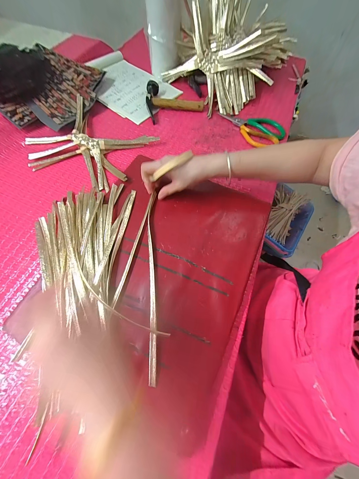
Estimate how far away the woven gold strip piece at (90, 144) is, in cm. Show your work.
Opposite edges: (25, 144), (159, 138)
Actual span ≈ 31.3 cm
Apparent span = √((159 - 25)² + (144 - 138)²) = 134 px
Focal length ≈ 190 px
Distance from the camera = focal length × actual span / apparent span = 190 × 31.3 / 134 = 44.4 cm
